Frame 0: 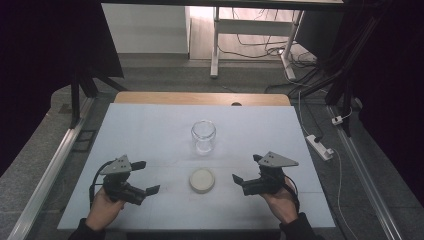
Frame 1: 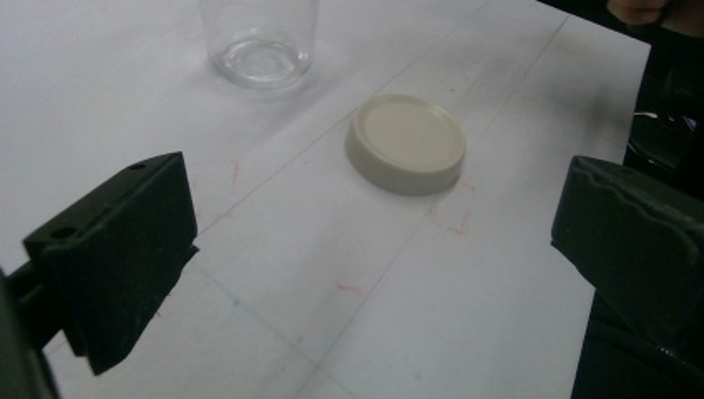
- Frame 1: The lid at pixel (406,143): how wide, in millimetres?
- 81 millimeters
